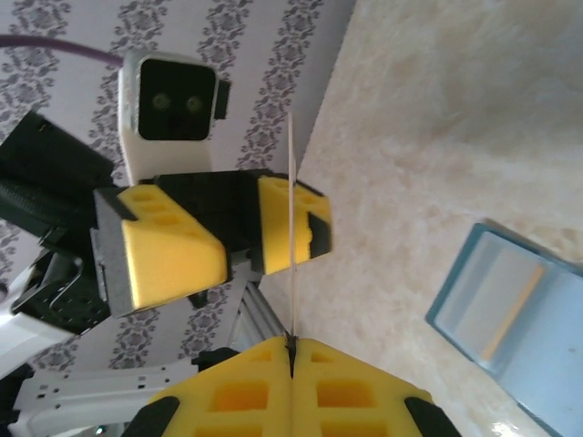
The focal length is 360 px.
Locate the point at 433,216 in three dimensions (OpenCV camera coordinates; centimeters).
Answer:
(14.8, -0.6, 37.3)

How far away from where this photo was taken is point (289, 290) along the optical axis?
62.2cm

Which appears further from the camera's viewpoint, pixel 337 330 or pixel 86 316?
pixel 337 330

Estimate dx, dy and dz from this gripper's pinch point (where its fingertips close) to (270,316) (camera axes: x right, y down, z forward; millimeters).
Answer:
(-41, 139, 571)

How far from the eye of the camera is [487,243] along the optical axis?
0.31 m

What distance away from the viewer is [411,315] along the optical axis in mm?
367

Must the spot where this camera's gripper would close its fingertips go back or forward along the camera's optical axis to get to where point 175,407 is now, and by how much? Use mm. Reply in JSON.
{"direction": "back", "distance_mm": 33}

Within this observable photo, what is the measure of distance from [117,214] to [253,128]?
621 millimetres

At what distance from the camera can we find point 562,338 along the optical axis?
9.29 inches

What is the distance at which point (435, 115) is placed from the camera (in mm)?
404

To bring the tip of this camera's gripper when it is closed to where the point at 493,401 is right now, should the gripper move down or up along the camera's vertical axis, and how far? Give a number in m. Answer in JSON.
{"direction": "down", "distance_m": 0.103}

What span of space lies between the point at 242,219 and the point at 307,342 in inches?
5.83

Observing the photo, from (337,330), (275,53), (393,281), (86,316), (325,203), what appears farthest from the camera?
(275,53)

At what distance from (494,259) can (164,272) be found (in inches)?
10.80

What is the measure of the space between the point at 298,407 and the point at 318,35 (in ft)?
2.57

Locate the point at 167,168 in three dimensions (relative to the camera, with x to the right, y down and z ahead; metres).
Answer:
(-0.070, -0.030, 0.202)

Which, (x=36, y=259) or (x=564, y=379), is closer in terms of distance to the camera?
(x=564, y=379)

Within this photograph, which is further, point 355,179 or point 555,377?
point 355,179

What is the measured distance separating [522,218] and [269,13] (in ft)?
1.99

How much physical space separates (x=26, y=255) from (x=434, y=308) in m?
0.64

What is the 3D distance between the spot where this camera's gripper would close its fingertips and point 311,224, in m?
0.09

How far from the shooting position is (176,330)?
772 millimetres

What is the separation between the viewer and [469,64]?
0.38m

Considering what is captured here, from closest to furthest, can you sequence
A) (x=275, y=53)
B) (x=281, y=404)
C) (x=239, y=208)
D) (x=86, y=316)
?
(x=281, y=404) → (x=239, y=208) → (x=86, y=316) → (x=275, y=53)

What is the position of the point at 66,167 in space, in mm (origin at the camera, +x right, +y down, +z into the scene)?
(-141, -34, 223)

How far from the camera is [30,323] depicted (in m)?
0.29

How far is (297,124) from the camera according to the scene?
0.75 meters
